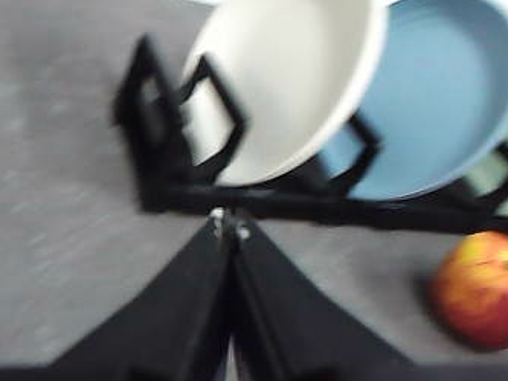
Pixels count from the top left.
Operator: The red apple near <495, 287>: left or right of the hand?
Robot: right
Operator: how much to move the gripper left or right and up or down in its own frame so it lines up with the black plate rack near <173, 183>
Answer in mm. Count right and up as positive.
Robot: -39, -152
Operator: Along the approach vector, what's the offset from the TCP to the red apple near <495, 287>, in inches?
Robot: 10.7
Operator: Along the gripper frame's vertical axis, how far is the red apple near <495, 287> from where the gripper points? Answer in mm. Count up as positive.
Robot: -203
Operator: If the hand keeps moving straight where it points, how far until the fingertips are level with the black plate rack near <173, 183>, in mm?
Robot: 316
